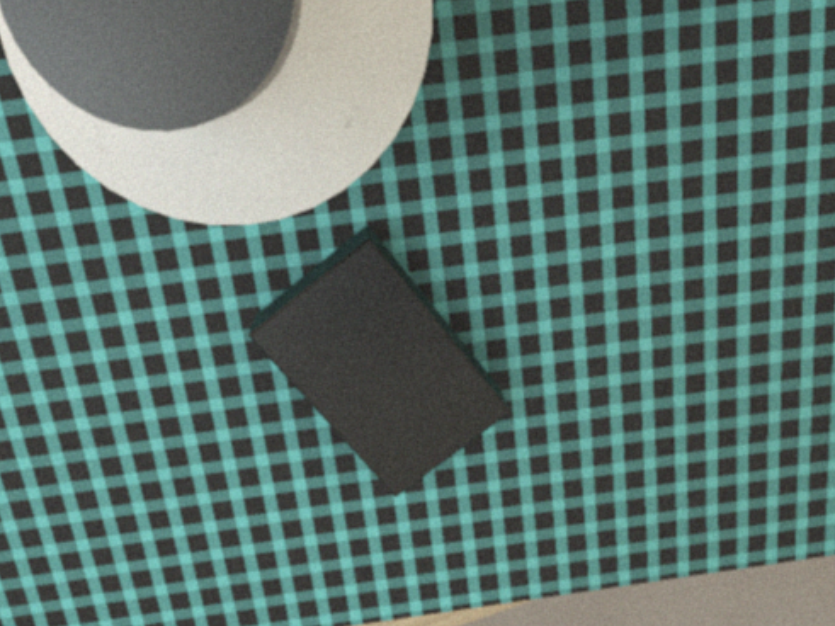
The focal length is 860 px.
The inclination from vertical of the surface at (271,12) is 90 deg.
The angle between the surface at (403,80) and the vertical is 32 deg.
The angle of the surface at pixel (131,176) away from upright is 32 deg.
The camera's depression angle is 74 deg.
